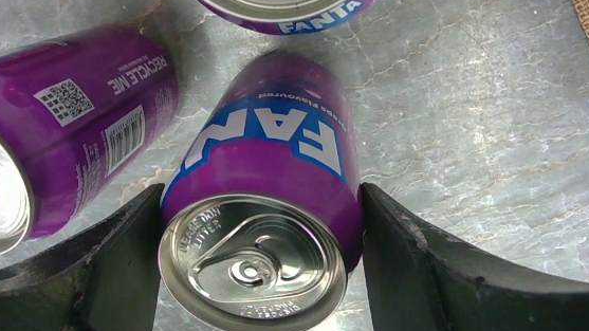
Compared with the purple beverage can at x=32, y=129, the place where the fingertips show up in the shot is lower.
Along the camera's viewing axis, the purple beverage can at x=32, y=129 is 12.2 centimeters out.
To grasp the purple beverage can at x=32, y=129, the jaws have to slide left.
